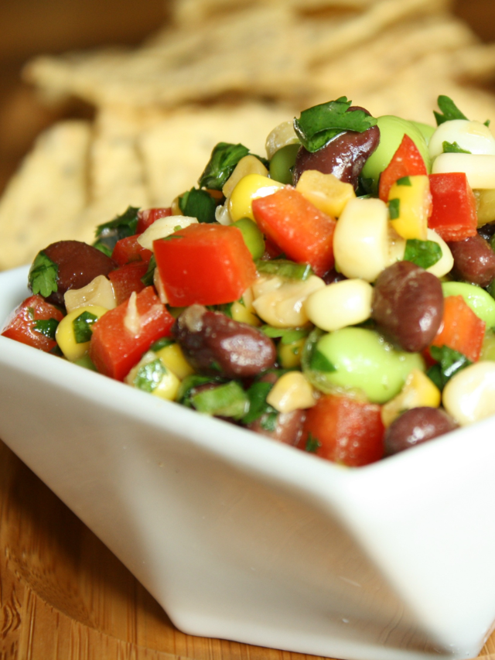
Hey, how wide's the black bean at pixel <223, 344>?
=> 0.3 inches.
how long the black bean at pixel <223, 344> is?
Options: 0.5 inches | 1.0 inches
=> 0.5 inches
What's the physical length of the edamame bean at pixel <366, 363>?
=> 0.5 inches.
How much jaw opening does the diced tomato at pixel <204, 265> require?
=> 0.5 inches.
